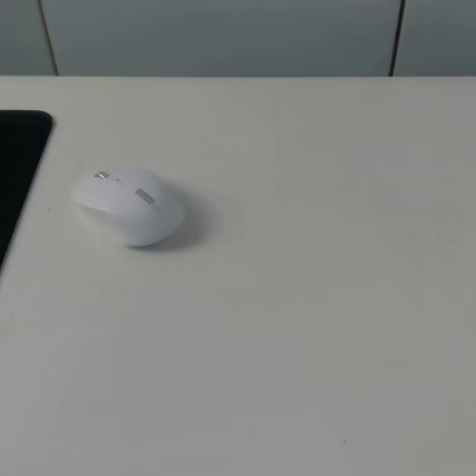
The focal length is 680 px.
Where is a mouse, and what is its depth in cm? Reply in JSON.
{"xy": [130, 197], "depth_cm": 50.1}
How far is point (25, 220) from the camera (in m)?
0.526
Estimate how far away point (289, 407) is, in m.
0.423
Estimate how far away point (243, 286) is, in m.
0.485
